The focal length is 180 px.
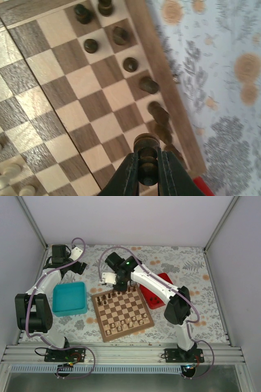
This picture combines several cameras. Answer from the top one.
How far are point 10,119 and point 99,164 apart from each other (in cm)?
11.3

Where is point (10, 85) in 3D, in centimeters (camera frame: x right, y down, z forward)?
(-12.8, -1.4, 19.9)

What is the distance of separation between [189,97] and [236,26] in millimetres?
121

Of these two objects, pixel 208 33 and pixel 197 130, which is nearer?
pixel 208 33

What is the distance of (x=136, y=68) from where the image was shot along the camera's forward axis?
20.5 cm

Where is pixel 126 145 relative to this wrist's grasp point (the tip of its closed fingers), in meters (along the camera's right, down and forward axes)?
(-0.016, 0.026, 0.132)

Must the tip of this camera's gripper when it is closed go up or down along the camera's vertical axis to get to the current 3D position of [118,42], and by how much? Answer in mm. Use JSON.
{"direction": "up", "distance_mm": 96}

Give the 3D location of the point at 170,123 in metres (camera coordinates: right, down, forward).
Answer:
(0.053, 0.033, 0.227)

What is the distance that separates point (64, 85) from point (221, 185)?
29.5 centimetres

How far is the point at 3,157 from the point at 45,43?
0.141m

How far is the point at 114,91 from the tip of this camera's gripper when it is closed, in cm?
12.8

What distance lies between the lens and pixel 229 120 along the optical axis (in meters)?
0.262

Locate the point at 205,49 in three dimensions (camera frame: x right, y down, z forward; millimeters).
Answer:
(105, -69, 236)

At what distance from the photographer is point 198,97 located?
0.250 m

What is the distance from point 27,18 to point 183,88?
7.92 inches

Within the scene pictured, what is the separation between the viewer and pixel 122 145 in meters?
0.226

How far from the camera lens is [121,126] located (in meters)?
0.221

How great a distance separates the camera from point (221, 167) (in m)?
0.278

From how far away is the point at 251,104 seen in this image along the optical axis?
26.1 centimetres

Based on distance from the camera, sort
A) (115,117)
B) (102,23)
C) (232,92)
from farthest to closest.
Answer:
(232,92) → (115,117) → (102,23)

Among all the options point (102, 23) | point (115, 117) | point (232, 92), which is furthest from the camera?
point (232, 92)

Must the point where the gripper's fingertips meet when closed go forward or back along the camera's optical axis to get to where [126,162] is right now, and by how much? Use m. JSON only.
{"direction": "back", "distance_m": 0.018}

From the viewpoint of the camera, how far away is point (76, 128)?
0.706 feet

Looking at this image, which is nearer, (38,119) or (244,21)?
(38,119)

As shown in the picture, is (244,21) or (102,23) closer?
(102,23)

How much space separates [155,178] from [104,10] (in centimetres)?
17.5

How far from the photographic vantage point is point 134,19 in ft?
0.649
